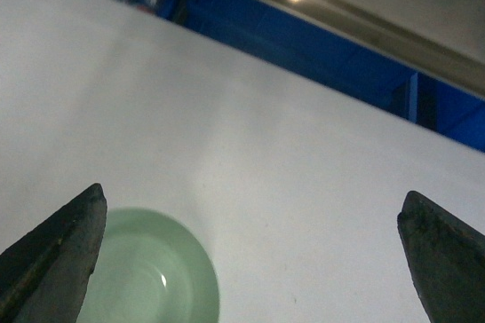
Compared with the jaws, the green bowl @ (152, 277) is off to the left.
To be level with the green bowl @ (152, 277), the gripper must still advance 4 in.
